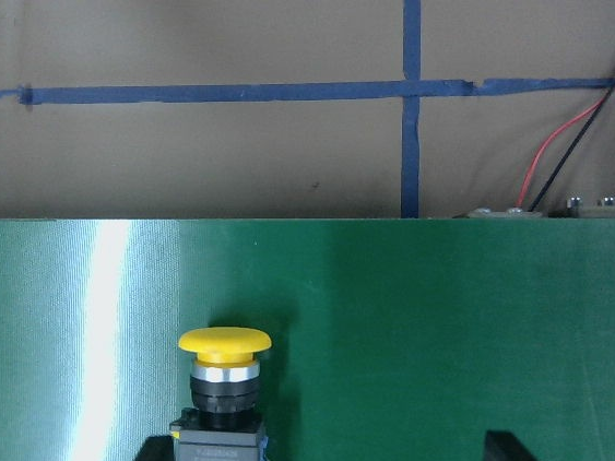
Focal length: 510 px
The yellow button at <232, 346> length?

Looks like 1.5 inches.

